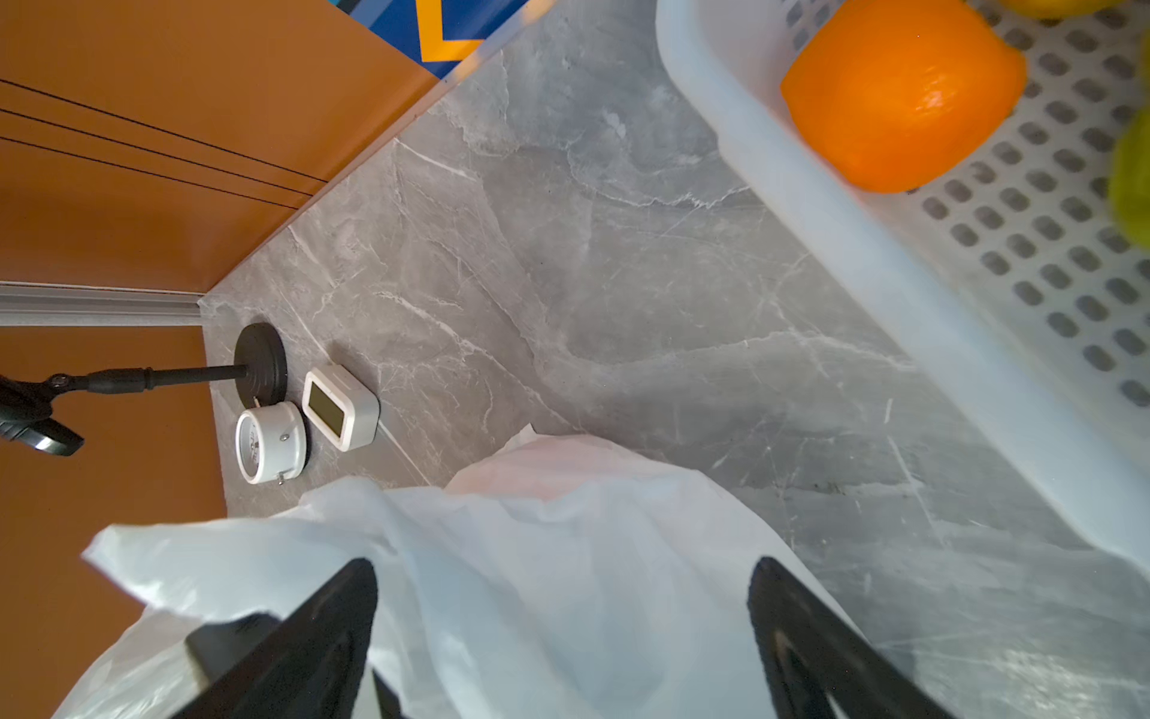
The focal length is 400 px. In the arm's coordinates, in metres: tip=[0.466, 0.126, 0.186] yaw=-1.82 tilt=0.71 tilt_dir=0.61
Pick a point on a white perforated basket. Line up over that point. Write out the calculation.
White perforated basket: at (870, 281)
Going straight down, the gripper lands at: (714, 430)
Offset right in the image: about 0.064 m
Offset up in the image: about 0.067 m
Image right, in the arm's axes = (cos(yaw), sin(yaw)) = (cos(-1.82), sin(-1.82)) = (-0.247, -0.969)
Image up, in the arm's axes = (-sin(yaw), cos(yaw)) = (0.969, -0.247)
Move = offset right * image right + offset up * image up = 0.064 * (-0.247, -0.969) + 0.067 * (0.969, -0.247) = (0.049, -0.079) m
New position = tip + move = (0.466, 0.126) + (0.049, -0.079) = (0.515, 0.047) m
Length of the move = sqrt(0.049^2 + (-0.079)^2) = 0.093 m
Already lined up (within 0.02 m)? 0.093 >= 0.02, so no
